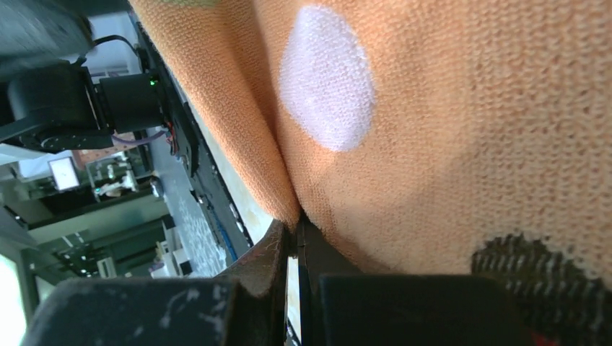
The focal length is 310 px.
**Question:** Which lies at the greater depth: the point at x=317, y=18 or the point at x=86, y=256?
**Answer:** the point at x=86, y=256

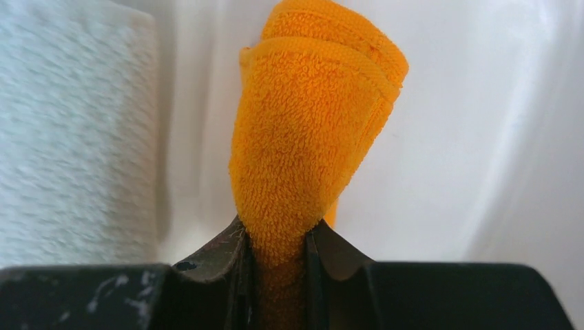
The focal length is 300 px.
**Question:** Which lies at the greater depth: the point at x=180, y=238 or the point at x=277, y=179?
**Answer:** the point at x=180, y=238

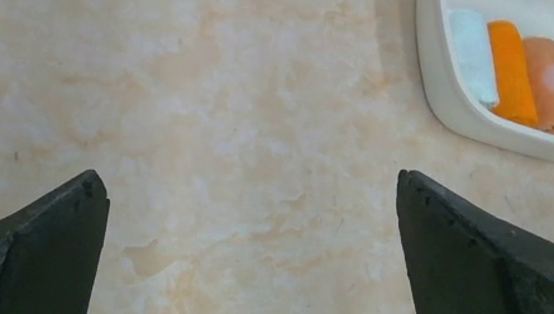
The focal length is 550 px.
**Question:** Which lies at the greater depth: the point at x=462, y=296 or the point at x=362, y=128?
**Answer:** the point at x=362, y=128

